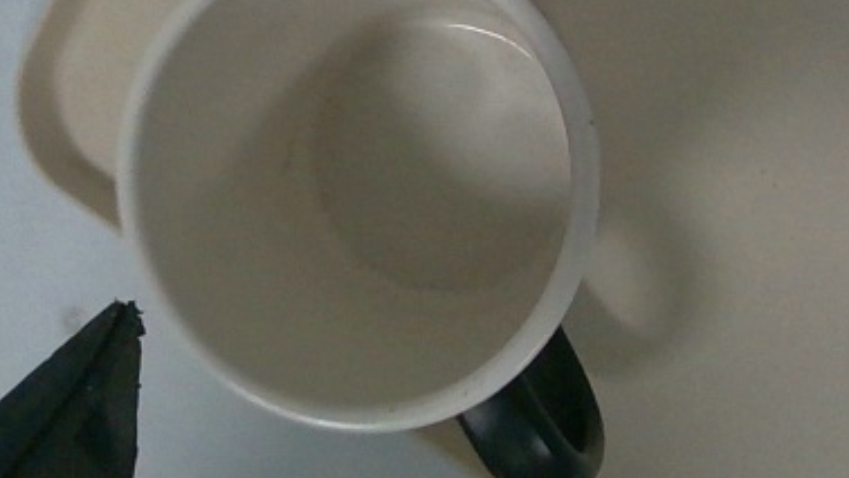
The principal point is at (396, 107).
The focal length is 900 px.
Assuming camera axes x right, y down, z forward, what's the position vector of the handle with respect to the gripper fingertips, in metres? [0.021, 0.042, 0.083]
Measured from the gripper fingertips, where does the mug sit? Use metres and the camera axes x right, y down, z forward, and give x, y, z. [-0.020, 0.007, 0.155]
